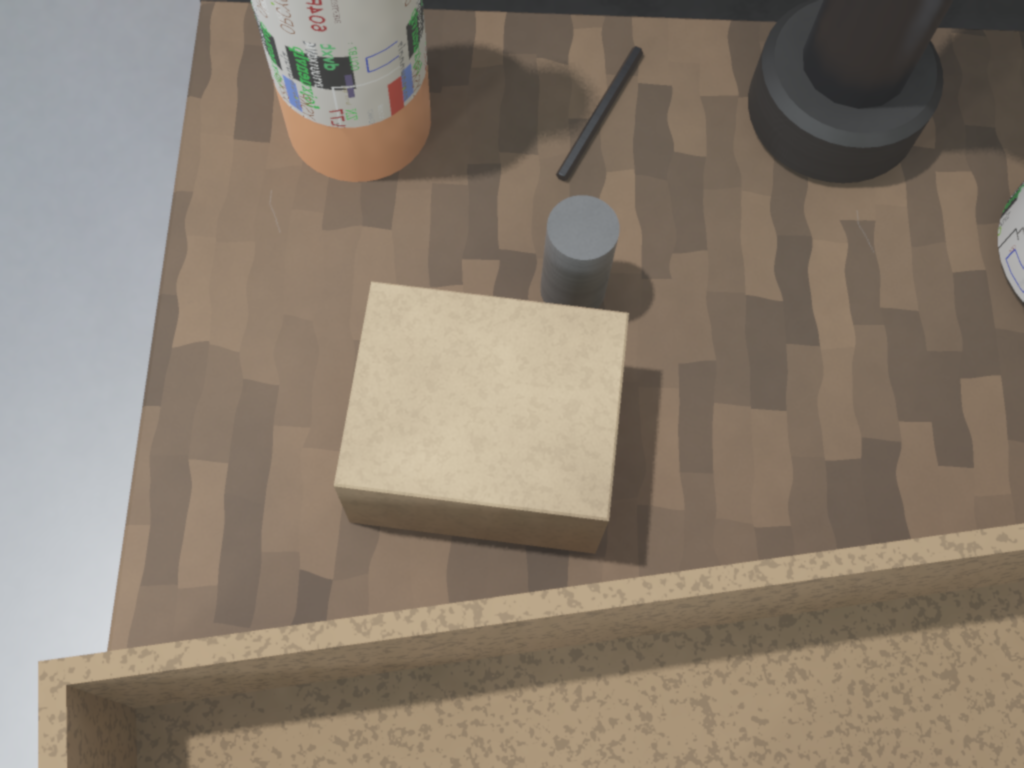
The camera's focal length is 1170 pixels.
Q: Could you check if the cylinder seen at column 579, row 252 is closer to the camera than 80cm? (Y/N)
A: Y
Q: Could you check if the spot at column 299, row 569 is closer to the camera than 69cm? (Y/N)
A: Y
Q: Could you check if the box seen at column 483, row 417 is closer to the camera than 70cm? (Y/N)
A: Y
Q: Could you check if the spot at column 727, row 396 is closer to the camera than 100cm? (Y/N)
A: Y
